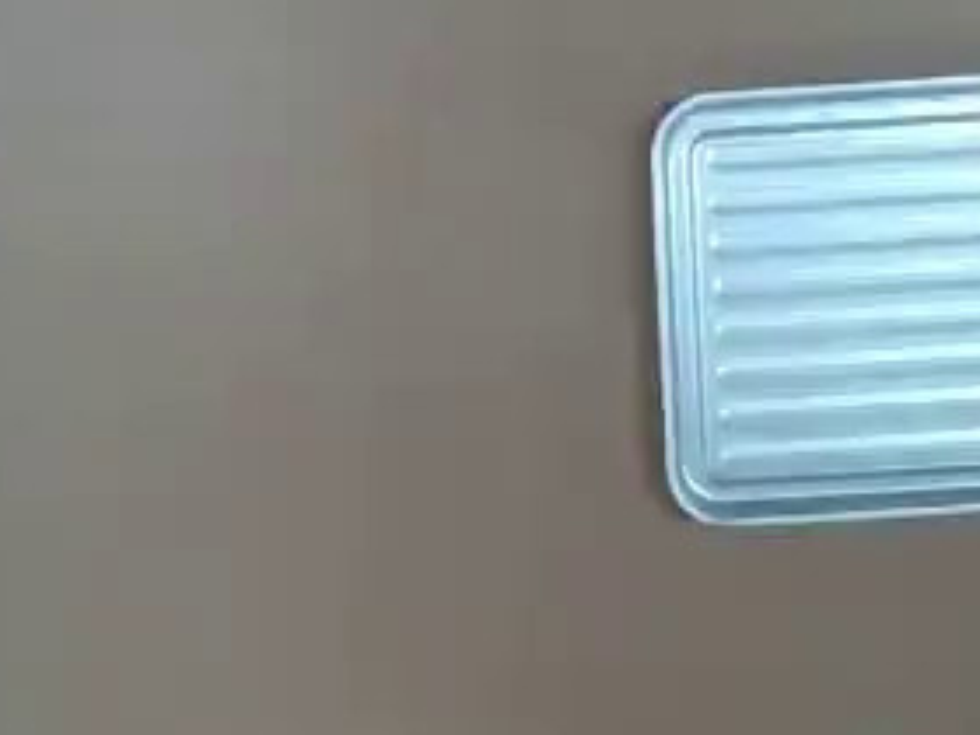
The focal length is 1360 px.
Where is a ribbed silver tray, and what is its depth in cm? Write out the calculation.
Pixel: (943, 292)
Opposite edges: (936, 81), (957, 507)
Span in pixels = √((957 − 936)² + (507 − 81)²) = 427 px
Real span ≈ 19.6 cm
Depth = focal length × real span ÷ span in pixels = 1360 × 19.6 ÷ 427 = 62.4 cm
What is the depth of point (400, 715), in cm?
65.8
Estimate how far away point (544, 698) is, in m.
0.655
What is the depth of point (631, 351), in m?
0.630
